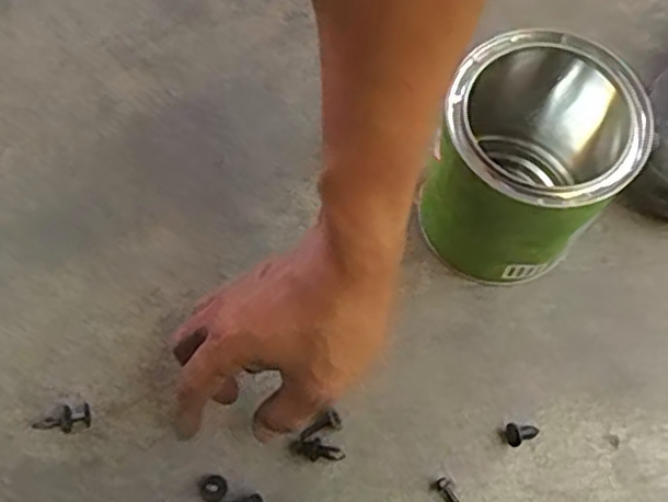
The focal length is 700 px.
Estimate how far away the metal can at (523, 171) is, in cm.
43.3
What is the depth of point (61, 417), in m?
0.434
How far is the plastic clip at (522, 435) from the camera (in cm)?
43.6
